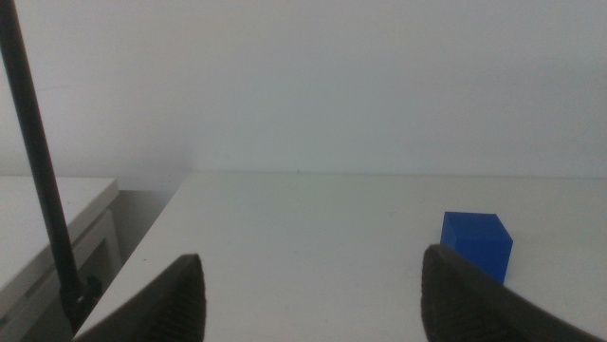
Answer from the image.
Does a rightward nudge carry the blue cube @ (475, 236) away from the centre or toward the centre of the image? -> Away from the centre
Judged from the camera's view, is the sentence 'the blue cube @ (475, 236) is not on the gripper's left' false or true? -> True
